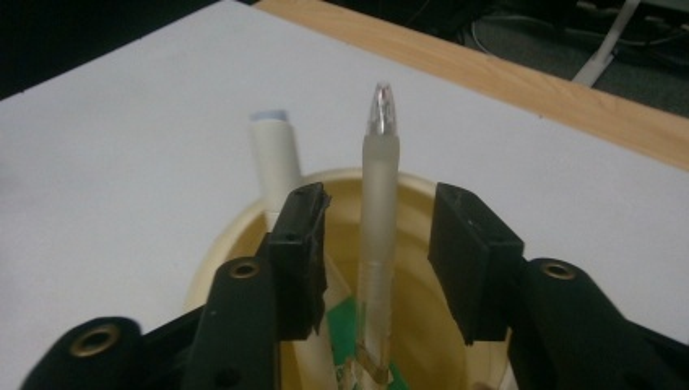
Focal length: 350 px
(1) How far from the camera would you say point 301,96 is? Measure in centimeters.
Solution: about 31.2cm
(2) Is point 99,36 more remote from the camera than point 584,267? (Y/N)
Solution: Y
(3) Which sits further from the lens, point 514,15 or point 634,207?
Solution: point 514,15
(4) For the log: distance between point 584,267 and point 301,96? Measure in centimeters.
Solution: about 24.4cm
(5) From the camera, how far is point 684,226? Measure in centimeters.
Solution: about 21.2cm
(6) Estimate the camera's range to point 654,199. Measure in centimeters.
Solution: about 22.6cm
